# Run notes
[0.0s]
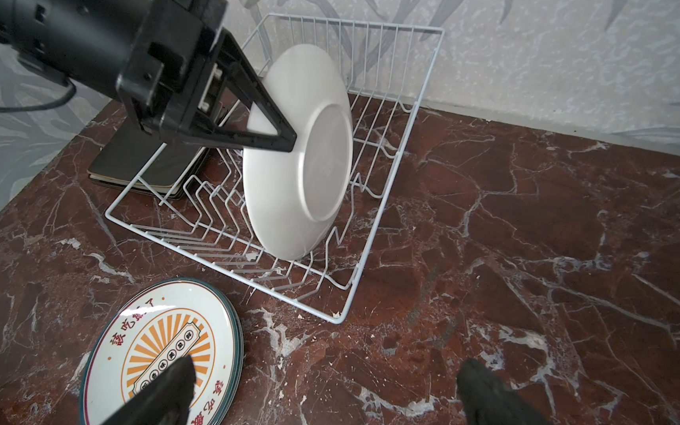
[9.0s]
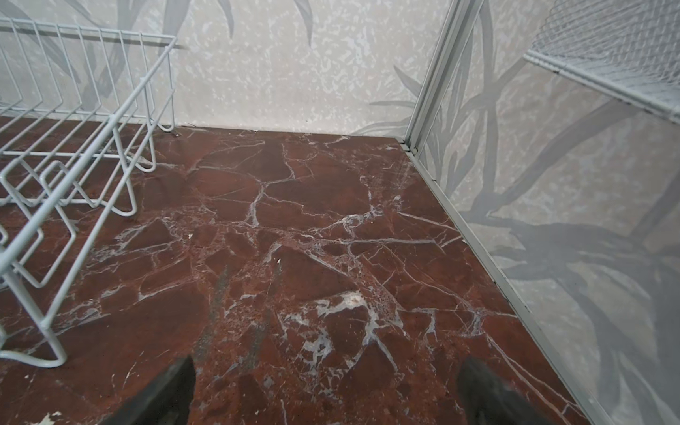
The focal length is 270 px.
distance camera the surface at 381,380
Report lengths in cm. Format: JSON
{"estimate_cm": 22.2}
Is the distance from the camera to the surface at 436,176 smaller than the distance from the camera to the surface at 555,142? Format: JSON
{"estimate": false}
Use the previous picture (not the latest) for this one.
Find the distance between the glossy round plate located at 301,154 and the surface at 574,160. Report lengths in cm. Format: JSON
{"estimate_cm": 45.8}
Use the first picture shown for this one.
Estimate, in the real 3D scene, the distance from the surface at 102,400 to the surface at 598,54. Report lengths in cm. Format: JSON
{"estimate_cm": 80.0}
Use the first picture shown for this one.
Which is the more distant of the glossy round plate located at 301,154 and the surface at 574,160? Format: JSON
{"estimate": "surface at 574,160"}
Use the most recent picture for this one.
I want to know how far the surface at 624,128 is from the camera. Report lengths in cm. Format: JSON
{"estimate_cm": 28.0}
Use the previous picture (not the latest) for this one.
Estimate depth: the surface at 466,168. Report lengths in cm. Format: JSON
{"estimate_cm": 45.5}
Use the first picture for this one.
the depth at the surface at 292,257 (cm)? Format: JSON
{"estimate_cm": 25.8}
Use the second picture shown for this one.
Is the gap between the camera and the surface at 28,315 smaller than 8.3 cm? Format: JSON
{"estimate": false}
